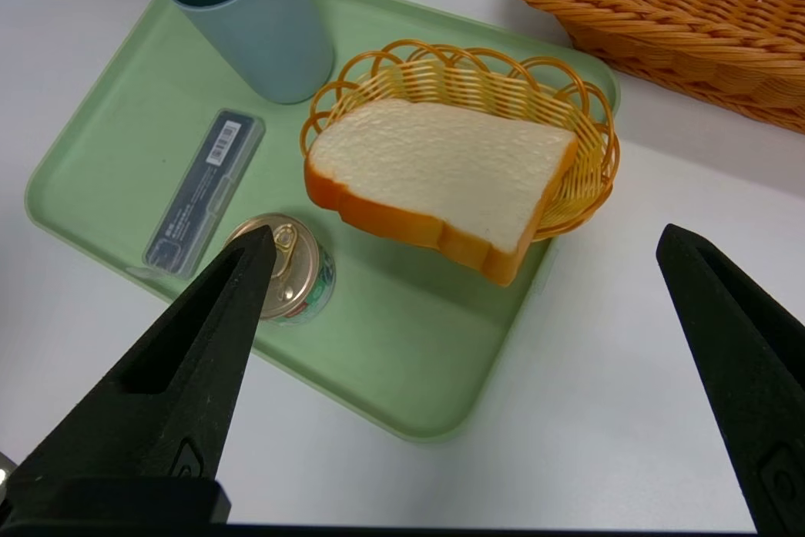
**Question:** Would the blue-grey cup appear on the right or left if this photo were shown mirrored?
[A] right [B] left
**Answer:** A

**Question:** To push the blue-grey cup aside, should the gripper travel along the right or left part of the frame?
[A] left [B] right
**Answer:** A

